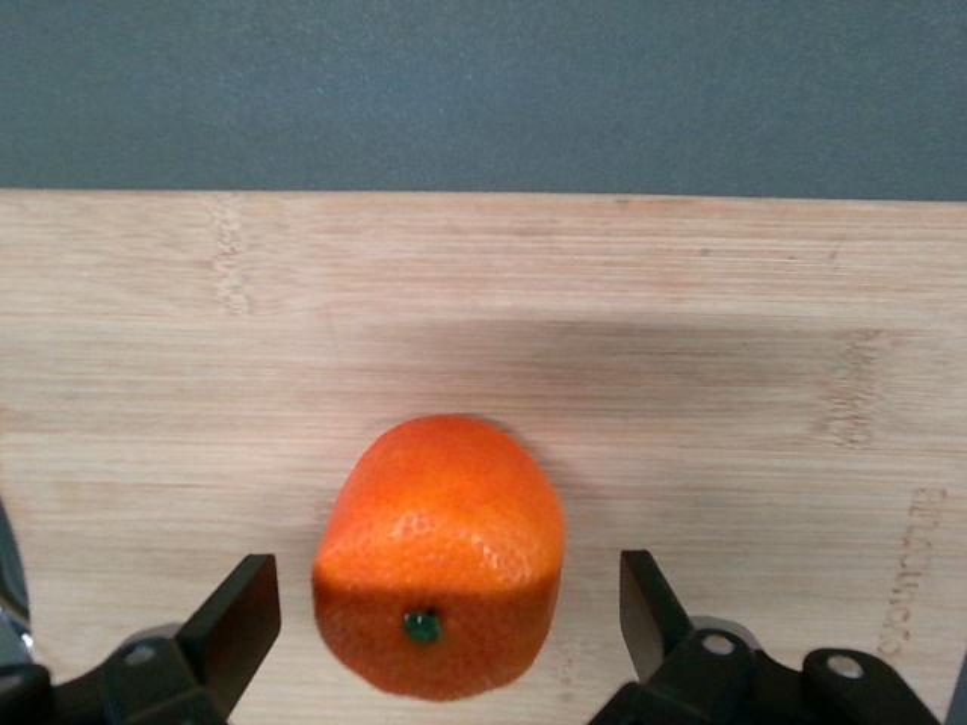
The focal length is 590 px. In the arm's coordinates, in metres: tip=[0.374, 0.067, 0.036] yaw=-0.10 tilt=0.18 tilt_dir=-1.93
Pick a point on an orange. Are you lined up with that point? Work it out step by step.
Orange: pixel (441, 552)
Where the gripper would land: (451, 590)
Error right in the picture ≈ 0.002 m
Error up in the picture ≈ 0.028 m
Picture right, in the arm's axes = (cos(yaw), sin(yaw)) = (cos(-0.10), sin(-0.10)) = (0.995, -0.100)
Picture up, in the arm's axes = (-sin(yaw), cos(yaw)) = (0.100, 0.995)
Move = error right × picture right + error up × picture up = 0.002 × (0.995, -0.100) + 0.028 × (0.100, 0.995) = (0.005, 0.028) m
Goal = tip + move = (0.374, 0.067) + (0.005, 0.028) = (0.379, 0.095) m
Distance to move = √(0.005² + 0.028²) = 0.028 m
Lined up (within 0.02 m)? 0.028 ≥ 0.02, so no
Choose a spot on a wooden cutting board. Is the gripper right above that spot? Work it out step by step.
Wooden cutting board: pixel (730, 376)
Where the gripper would land: (451, 590)
Error right in the picture ≈ 0.082 m
Error up in the picture ≈ 0.054 m
Picture right, in the arm's axes = (cos(yaw), sin(yaw)) = (cos(-0.10), sin(-0.10)) = (0.995, -0.100)
Picture up, in the arm's axes = (-sin(yaw), cos(yaw)) = (0.100, 0.995)
Move = error right × picture right + error up × picture up = 0.082 × (0.995, -0.100) + 0.054 × (0.100, 0.995) = (0.087, 0.046) m
Goal = tip + move = (0.374, 0.067) + (0.087, 0.046) = (0.461, 0.113) m
Distance to move = √(0.087² + 0.046²) = 0.098 m
Lined up (within 0.02 m)? 0.098 ≥ 0.02, so no
